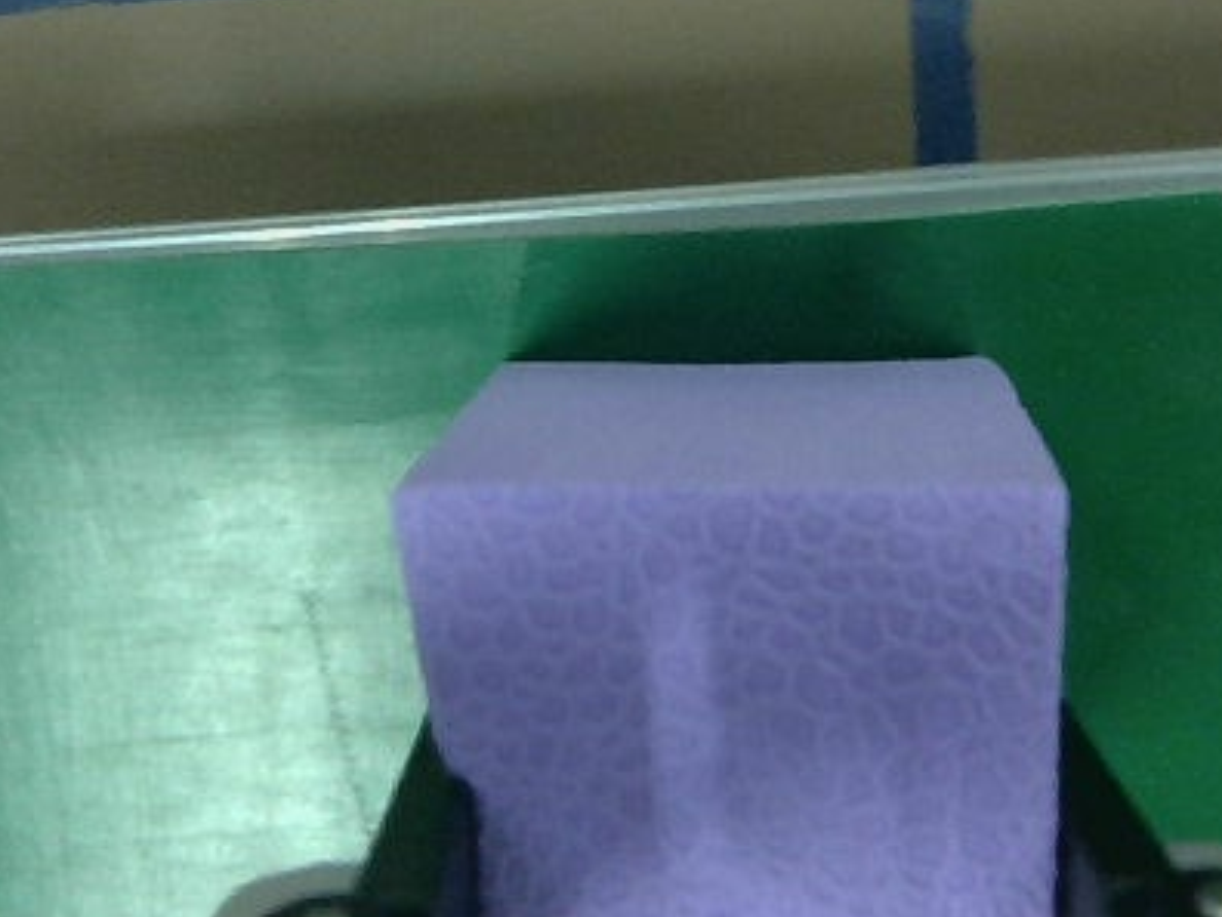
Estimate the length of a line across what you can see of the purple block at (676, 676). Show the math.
Real span: about 5.9 cm
Edges: (427, 676), (1059, 676)
Span in pixels = 1059 - 427 = 632 px
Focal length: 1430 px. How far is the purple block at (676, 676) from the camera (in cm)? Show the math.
Distance = focal length * real span / span in pixels = 1430 * 5.9 / 632 = 13.3 cm
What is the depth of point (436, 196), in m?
0.256
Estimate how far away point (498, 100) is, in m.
0.252
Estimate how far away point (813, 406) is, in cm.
15.3
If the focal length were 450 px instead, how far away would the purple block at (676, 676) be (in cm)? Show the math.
Distance = focal length * real span / span in pixels = 450 * 5.9 / 632 = 4.2 cm
